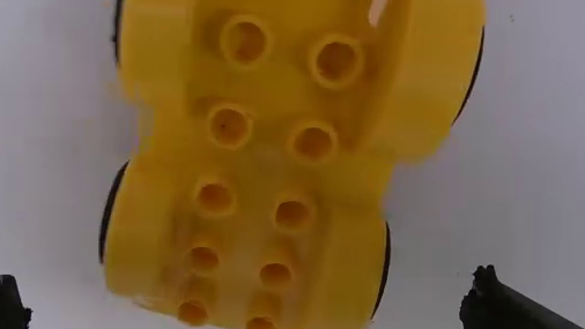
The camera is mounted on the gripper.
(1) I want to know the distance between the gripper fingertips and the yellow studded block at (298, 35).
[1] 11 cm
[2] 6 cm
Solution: [2]
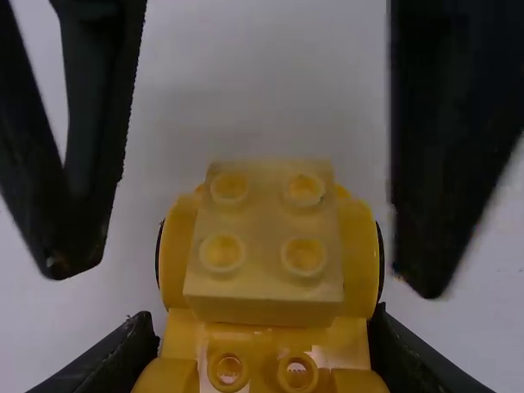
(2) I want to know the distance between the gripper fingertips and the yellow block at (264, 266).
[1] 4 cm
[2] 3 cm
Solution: [2]
